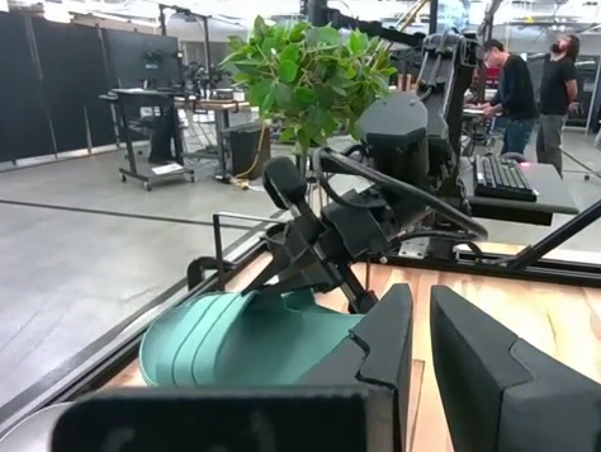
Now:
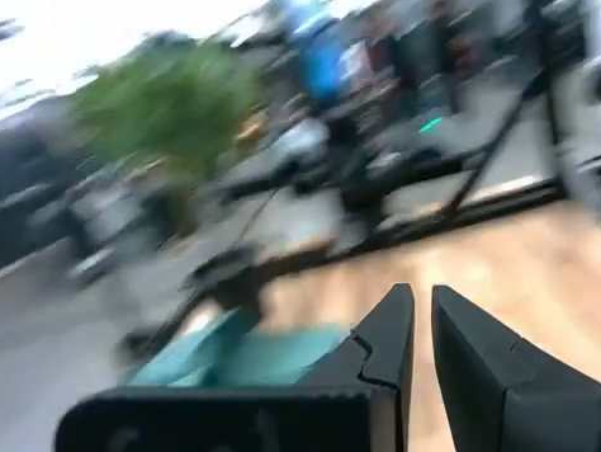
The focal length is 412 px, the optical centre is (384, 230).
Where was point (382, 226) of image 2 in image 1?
[449, 249]
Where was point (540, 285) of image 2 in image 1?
[586, 367]
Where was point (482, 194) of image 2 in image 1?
[555, 256]
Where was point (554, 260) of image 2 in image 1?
out of view
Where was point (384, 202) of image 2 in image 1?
[458, 227]
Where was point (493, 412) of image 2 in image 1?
on the gripper
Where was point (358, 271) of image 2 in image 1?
[413, 280]
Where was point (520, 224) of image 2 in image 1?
[583, 298]
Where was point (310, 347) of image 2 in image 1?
hidden
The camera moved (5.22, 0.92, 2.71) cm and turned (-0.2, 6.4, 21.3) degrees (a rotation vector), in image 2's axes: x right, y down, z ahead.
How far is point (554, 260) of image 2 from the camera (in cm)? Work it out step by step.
In image 1: out of view, so can't triangulate
Estimated depth ≈ 66.3 cm
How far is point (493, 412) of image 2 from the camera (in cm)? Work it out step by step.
In image 1: it moves with the camera, so can't triangulate
Estimated depth ≈ 6.1 cm
